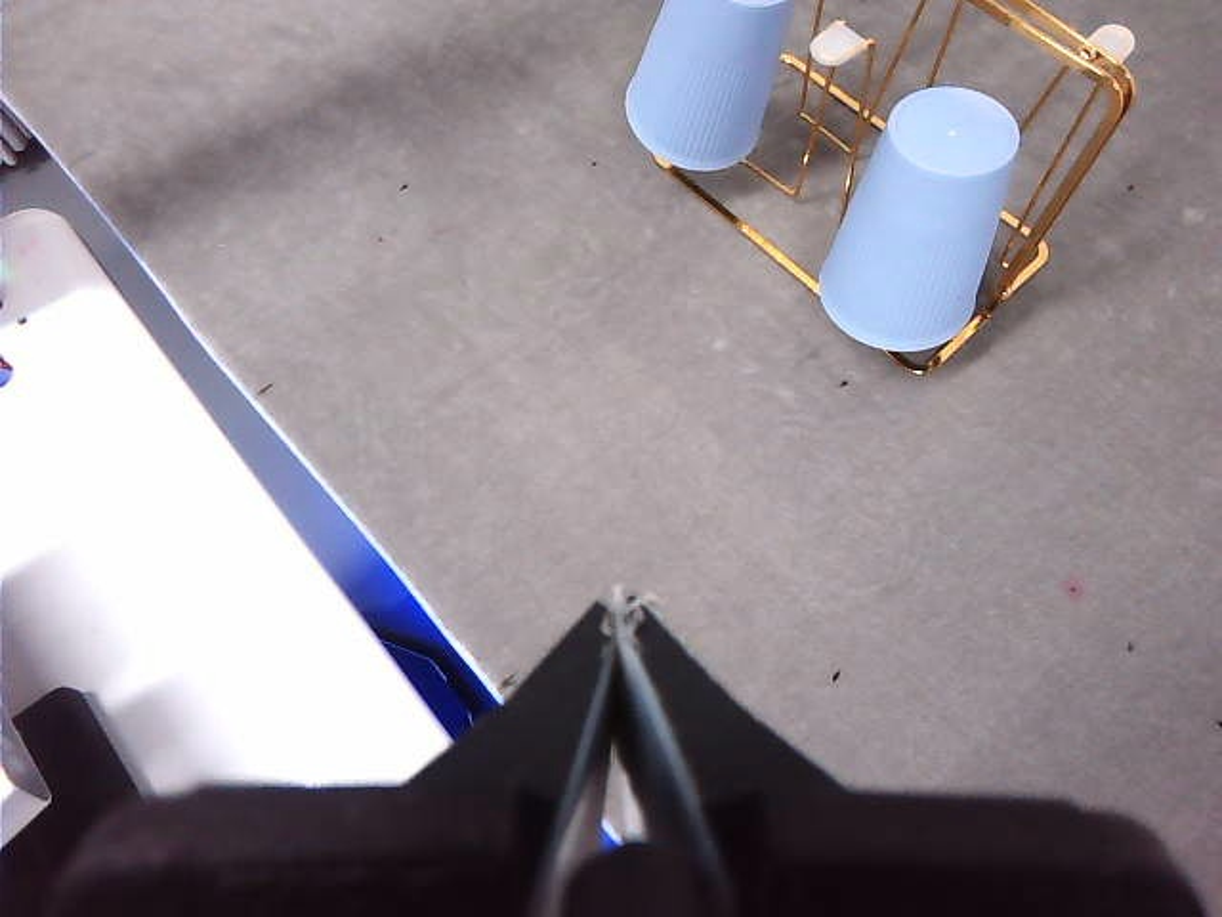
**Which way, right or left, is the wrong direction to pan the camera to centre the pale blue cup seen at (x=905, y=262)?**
Left.

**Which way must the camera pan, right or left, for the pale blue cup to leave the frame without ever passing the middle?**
Left.

